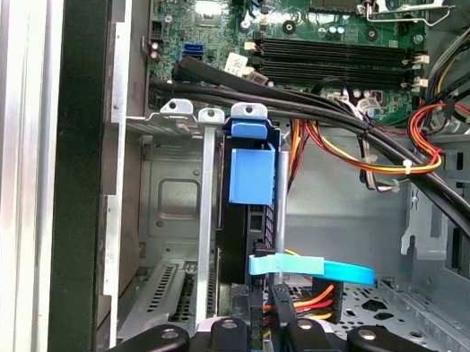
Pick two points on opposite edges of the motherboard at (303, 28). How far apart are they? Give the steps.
Actual size ≈ 24.6 cm
Edges: (150, 24), (425, 32)
Size in the image = √((425 - 150)² + (32 - 24)²) = 275 px
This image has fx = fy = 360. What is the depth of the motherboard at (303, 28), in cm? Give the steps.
Depth = focal length × actual size / size in the image = 360 × 24.6 / 275 = 32.2 cm
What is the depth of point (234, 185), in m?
0.169
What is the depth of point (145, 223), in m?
0.320
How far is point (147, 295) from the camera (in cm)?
23.8
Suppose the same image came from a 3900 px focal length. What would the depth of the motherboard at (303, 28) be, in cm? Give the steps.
Depth = focal length × actual size / size in the image = 3900 × 24.6 / 275 = 348.9 cm
